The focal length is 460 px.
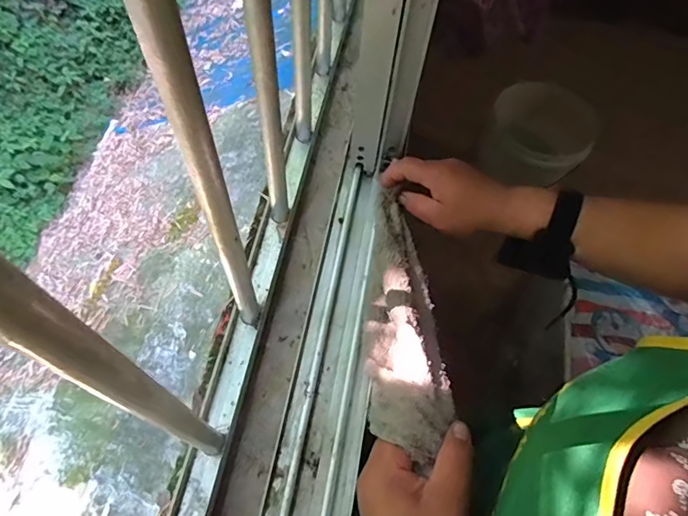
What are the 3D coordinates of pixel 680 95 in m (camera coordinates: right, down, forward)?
(1.403, -0.676, 1.915)

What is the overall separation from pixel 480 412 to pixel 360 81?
115.1 cm

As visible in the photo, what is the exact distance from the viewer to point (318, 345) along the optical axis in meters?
0.450

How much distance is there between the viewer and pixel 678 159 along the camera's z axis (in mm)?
2116

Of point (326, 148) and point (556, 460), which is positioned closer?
point (556, 460)

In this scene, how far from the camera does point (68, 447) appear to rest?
84.05 inches

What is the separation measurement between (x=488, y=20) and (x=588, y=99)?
0.913m

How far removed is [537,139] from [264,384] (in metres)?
1.692

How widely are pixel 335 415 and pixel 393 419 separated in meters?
0.125

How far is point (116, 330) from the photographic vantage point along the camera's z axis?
8.122ft

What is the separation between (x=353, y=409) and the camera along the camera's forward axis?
16.60 inches

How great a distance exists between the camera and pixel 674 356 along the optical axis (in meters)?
0.263

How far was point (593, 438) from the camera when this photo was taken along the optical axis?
0.218 m

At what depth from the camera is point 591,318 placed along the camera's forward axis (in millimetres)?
960

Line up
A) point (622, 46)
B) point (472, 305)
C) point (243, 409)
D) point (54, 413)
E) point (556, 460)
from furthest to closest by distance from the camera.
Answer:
point (54, 413)
point (622, 46)
point (472, 305)
point (243, 409)
point (556, 460)

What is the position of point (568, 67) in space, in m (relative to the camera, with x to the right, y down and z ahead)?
(0.895, -0.759, 1.832)

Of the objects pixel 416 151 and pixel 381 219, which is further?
pixel 416 151

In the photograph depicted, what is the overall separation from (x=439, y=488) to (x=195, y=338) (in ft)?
6.896

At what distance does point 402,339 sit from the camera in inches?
14.62

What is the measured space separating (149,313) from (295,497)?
2.299 m

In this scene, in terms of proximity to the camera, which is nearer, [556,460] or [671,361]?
[556,460]

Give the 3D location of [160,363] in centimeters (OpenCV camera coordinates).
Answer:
(-88.5, 51.1, 219.6)

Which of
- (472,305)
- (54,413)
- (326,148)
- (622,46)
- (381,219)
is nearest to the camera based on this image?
(381,219)
